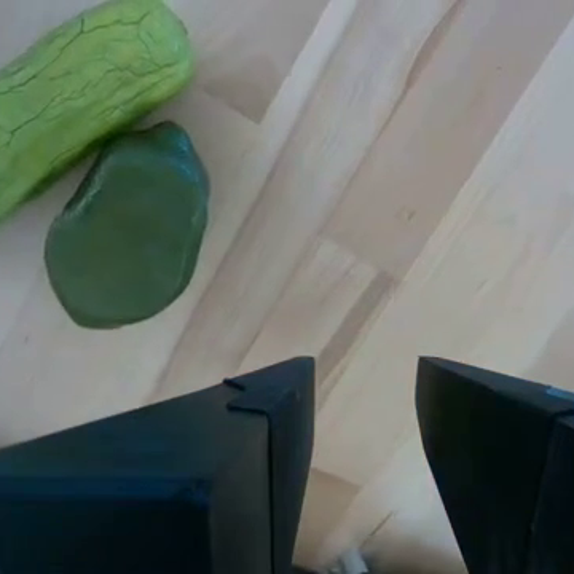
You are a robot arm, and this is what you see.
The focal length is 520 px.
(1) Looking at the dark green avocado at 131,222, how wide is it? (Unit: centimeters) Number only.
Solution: 4.6
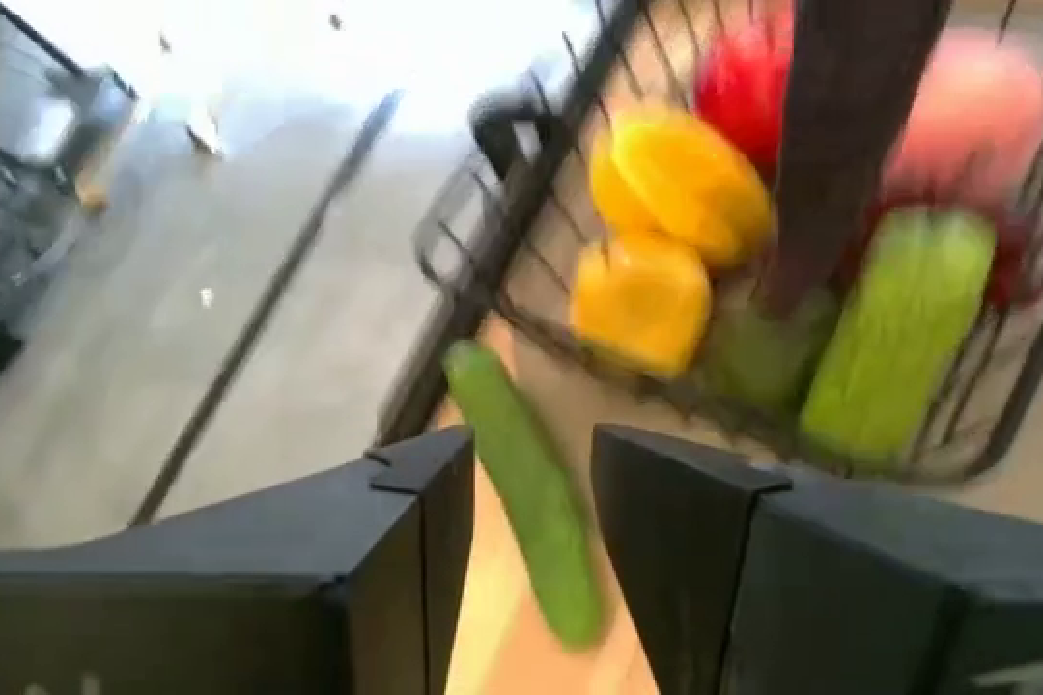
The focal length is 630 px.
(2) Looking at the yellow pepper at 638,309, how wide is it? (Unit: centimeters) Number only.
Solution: 6.7
